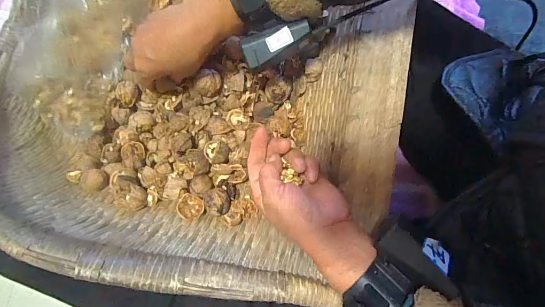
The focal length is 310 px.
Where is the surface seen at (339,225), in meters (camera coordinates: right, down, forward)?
(0.058, 0.062, 0.266)

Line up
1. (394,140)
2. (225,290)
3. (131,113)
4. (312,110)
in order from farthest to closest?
(131,113), (312,110), (394,140), (225,290)

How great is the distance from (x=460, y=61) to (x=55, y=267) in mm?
465

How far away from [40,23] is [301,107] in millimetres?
302

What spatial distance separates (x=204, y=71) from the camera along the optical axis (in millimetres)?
367

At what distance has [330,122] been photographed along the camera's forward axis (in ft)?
1.107

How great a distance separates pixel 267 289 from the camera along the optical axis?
0.282 meters

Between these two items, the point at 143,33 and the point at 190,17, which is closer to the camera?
the point at 190,17

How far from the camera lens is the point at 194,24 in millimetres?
290

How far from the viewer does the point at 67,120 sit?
41.3 centimetres

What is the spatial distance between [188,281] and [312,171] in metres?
0.152

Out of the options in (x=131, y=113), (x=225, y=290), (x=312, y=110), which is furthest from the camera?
(x=131, y=113)

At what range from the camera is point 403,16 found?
0.327 metres

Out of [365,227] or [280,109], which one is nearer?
[365,227]

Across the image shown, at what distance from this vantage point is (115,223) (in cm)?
35.3

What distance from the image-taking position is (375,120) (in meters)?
0.316

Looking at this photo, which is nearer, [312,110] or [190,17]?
[190,17]

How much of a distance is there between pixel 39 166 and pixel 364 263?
422 mm

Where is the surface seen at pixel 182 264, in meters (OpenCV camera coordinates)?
(-0.085, 0.104, 0.290)

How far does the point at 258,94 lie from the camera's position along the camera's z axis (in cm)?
35.6

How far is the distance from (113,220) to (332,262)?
25.7 cm

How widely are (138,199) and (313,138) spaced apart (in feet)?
0.709

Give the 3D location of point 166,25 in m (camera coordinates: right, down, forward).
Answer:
(-0.102, -0.123, 0.296)
